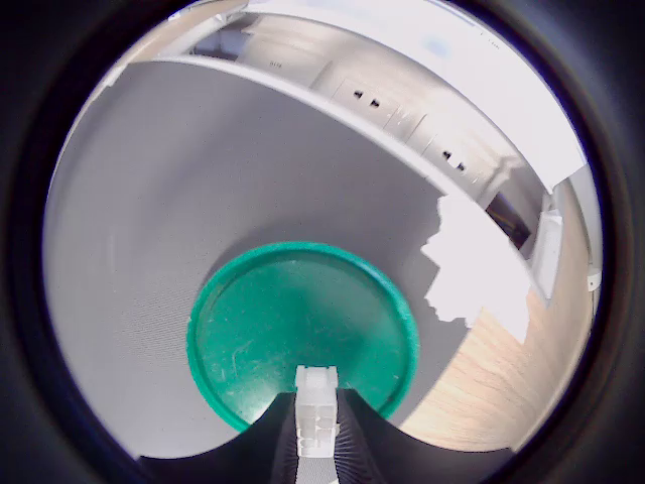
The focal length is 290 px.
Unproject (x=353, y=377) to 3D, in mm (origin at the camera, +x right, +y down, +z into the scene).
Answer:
(10, 48, 97)

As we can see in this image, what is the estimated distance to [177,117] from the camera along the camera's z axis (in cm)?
10.0

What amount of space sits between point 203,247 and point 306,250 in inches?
1.53

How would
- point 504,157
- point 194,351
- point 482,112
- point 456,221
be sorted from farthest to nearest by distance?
point 504,157, point 482,112, point 456,221, point 194,351

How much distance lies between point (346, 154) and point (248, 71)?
70mm

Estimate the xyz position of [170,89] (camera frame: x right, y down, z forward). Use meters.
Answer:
(-0.086, -0.090, 0.101)

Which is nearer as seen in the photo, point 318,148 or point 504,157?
point 318,148

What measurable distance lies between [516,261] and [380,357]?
0.09 metres

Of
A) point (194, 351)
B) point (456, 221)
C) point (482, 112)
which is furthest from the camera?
point (482, 112)

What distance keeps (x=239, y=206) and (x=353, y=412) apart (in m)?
0.08

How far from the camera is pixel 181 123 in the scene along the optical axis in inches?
3.95

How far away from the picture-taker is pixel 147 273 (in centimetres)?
9.3

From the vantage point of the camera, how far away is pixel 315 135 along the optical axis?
10.6 cm

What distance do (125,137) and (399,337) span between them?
0.17m

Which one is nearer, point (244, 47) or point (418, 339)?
point (418, 339)

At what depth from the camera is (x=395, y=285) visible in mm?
103

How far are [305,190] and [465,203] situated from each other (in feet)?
0.23

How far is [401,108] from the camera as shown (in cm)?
20.2

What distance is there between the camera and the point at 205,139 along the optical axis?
3.97 inches

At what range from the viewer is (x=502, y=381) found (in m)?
0.11

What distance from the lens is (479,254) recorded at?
0.11m

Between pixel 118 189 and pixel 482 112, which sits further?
pixel 482 112

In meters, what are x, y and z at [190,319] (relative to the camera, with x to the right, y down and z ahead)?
(-0.048, 0.025, 0.089)
